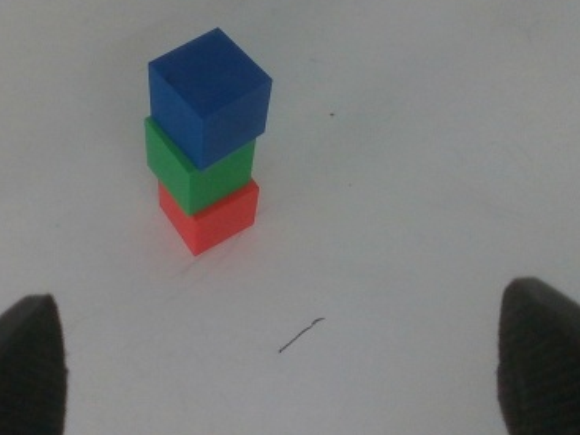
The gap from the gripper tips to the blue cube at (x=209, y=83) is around 295 mm.
